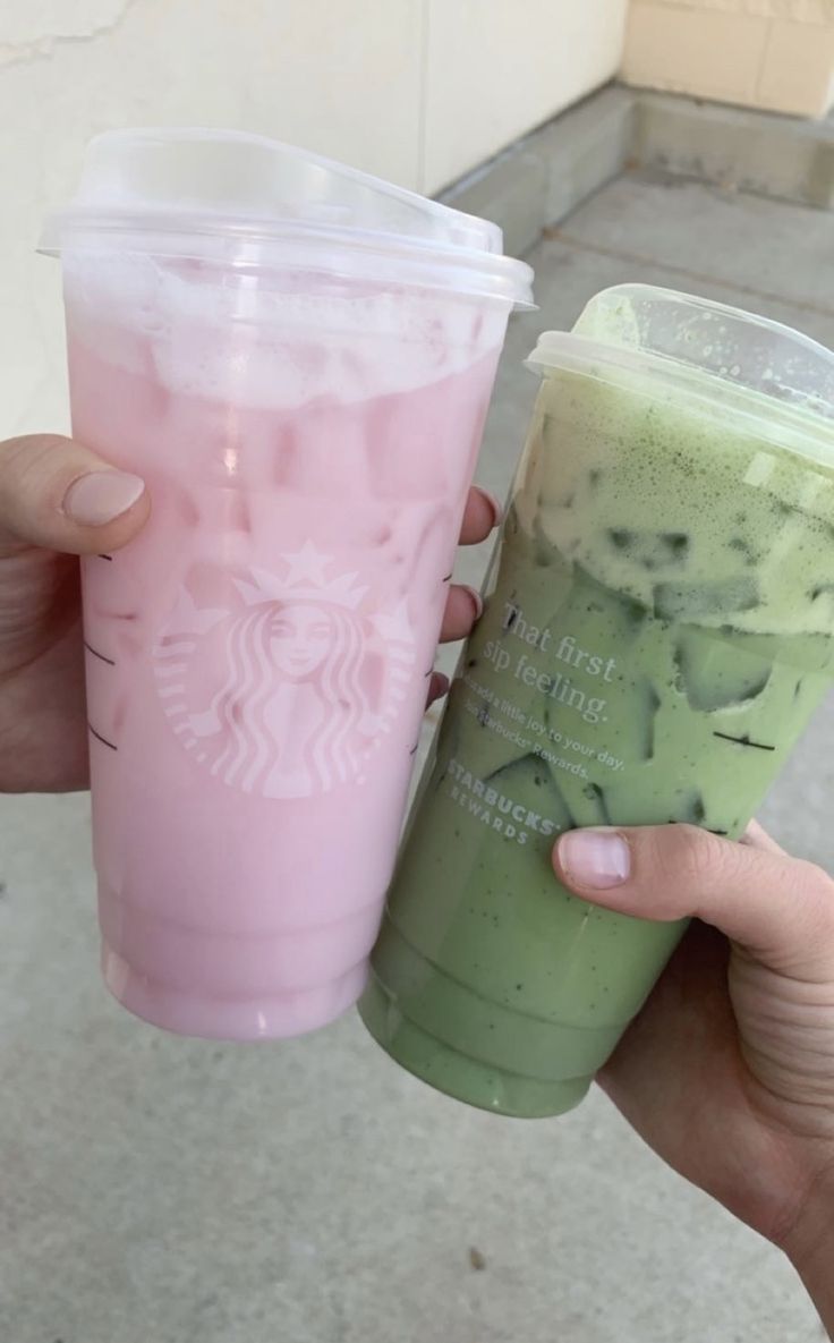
The Euclidean distance from the plastic lid at (266,205) to pixel (338,929) measures 15.7 centimeters.
The Euclidean distance from pixel (777,499) to the clear plastic cup at (265,553) measures 10.6 centimeters.
The Euclidean distance from pixel (691,836) to pixel (307,757) measures 8.6 centimeters.
Along the camera's viewing axis, the plastic lid at (266,205) is 38.0 centimeters out.
The distance between the lens and the clear plastic cup at (265,553) is 35.8 centimeters.
In this image, the depth of pixel (777,499) is roughly 37.3 centimeters.
